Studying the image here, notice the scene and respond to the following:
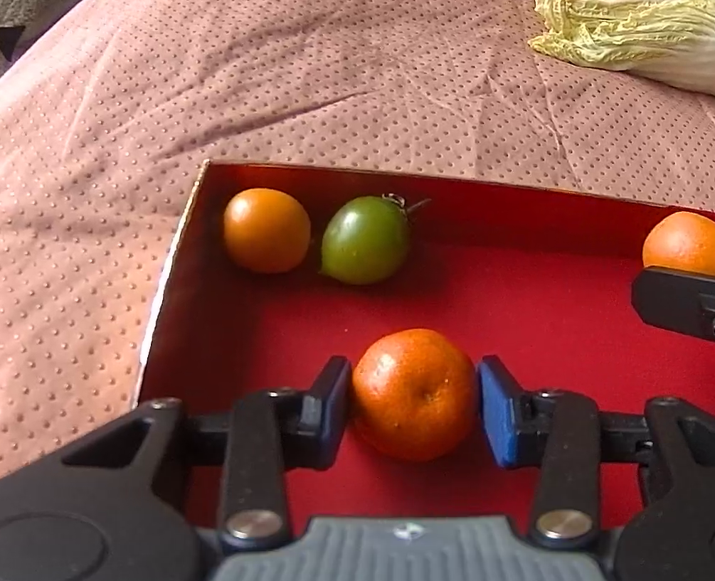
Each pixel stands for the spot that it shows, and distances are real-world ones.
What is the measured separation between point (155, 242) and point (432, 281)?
0.109 metres

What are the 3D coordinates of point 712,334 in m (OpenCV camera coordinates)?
(0.094, 0.014, 0.118)

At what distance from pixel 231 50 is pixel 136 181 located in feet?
0.331

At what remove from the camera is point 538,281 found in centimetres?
20.6

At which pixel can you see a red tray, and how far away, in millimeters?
(546, 318), 197 millimeters

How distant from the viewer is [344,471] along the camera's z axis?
0.158 metres

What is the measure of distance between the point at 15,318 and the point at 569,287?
217mm

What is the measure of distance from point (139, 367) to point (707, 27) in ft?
1.257

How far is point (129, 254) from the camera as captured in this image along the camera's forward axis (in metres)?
0.190

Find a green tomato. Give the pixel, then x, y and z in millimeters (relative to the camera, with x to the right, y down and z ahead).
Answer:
(366,240), at (3, -17, 181)

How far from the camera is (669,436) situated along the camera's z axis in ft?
0.254

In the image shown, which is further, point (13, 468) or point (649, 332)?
point (649, 332)

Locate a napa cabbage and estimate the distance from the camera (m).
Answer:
[659,27], 0.277 m

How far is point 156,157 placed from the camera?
217 mm

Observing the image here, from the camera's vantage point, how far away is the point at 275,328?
0.183 m

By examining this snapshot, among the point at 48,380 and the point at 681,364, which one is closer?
the point at 48,380

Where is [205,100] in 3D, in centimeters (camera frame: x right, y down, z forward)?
(-7.6, -9.0, 23.8)

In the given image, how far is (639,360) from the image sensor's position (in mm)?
189

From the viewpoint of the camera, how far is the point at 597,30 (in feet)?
0.976

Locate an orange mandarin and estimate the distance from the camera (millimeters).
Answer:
(414, 393), 136 millimeters

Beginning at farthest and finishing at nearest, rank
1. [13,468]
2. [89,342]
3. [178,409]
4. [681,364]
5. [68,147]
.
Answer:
[68,147] > [681,364] > [89,342] > [13,468] > [178,409]
